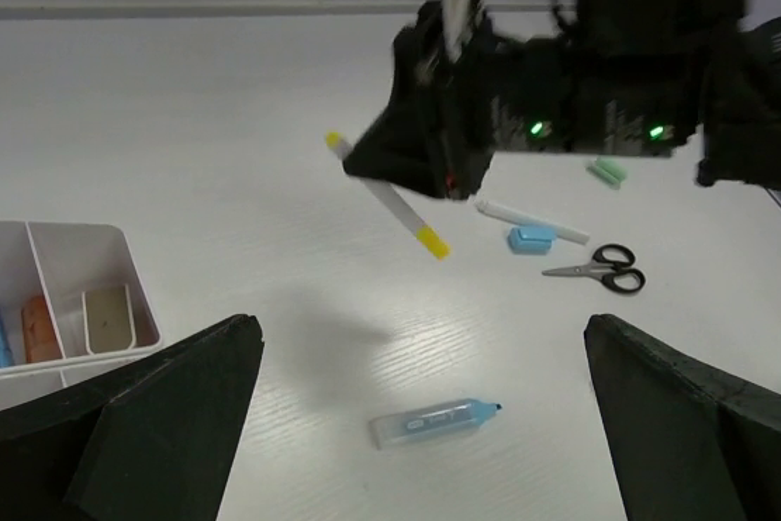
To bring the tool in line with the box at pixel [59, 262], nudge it left.
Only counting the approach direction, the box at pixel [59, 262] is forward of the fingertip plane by 14 cm.
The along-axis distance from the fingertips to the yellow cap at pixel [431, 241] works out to 19 cm.
